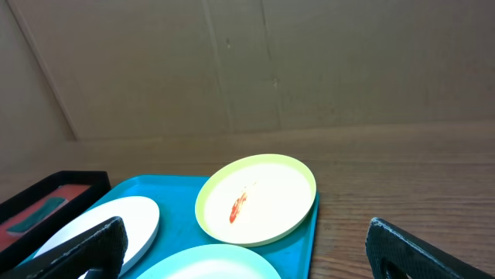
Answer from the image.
how far in front of the tool tip is the white plate @ 136,208, along the approach
Tell me briefly. Close to 27.3 cm.
Does reaching the white plate @ 136,208 mean moving the hand left or right? Tell me briefly. The white plate @ 136,208? left.
